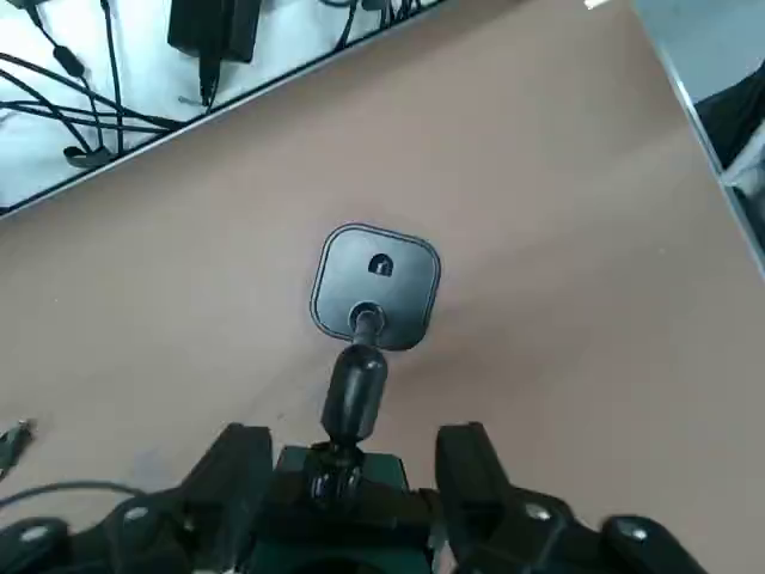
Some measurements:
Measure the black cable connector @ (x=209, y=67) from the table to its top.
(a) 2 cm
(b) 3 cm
b

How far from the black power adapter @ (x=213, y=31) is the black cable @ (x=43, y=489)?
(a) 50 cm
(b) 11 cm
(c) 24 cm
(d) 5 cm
a

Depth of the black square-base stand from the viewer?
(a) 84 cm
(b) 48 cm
b

